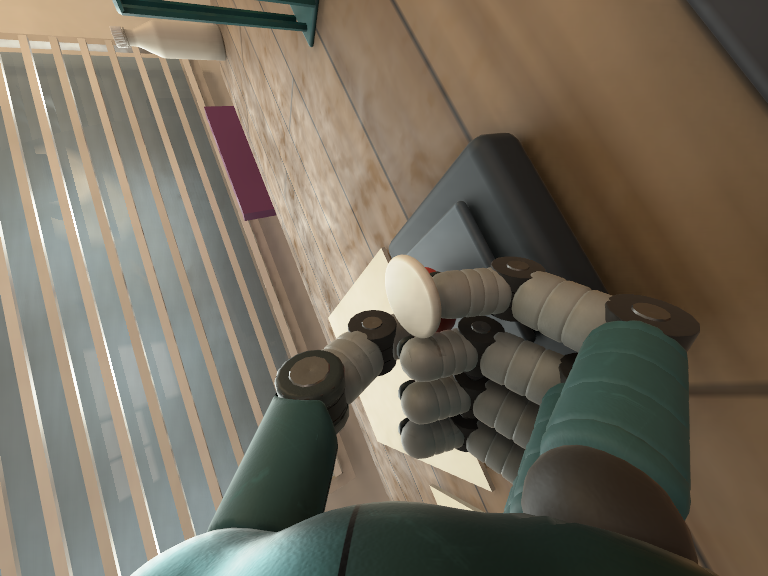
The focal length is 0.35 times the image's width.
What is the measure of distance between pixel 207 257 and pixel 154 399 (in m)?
0.502

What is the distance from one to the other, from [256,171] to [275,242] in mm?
474

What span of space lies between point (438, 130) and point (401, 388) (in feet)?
0.481

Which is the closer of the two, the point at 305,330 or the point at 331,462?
the point at 331,462

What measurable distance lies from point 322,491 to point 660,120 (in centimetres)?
14.8

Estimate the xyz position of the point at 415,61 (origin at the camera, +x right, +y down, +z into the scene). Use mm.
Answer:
(19, -133, 172)

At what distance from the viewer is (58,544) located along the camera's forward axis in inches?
29.67

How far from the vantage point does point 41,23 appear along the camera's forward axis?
131.3 cm

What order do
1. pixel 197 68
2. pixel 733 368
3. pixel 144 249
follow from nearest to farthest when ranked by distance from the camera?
pixel 733 368
pixel 144 249
pixel 197 68

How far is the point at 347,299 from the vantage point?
39.5cm

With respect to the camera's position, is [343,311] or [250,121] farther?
[250,121]

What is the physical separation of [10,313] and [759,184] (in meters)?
1.439

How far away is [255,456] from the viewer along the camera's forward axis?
0.074 meters

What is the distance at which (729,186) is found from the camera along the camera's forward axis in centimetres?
8.4

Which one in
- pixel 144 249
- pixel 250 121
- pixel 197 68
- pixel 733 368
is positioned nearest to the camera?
pixel 733 368

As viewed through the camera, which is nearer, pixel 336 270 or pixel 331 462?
pixel 331 462

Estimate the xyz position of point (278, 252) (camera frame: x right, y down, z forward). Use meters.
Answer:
(-0.486, -0.164, 1.350)

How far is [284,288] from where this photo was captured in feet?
4.287

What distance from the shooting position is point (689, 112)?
87mm

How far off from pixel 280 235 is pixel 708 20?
1435 mm

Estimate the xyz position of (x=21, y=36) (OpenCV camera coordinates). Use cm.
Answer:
(-139.4, -96.7, 112.7)

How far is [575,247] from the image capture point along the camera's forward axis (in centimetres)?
11.7

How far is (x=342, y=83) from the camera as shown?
9.81 inches
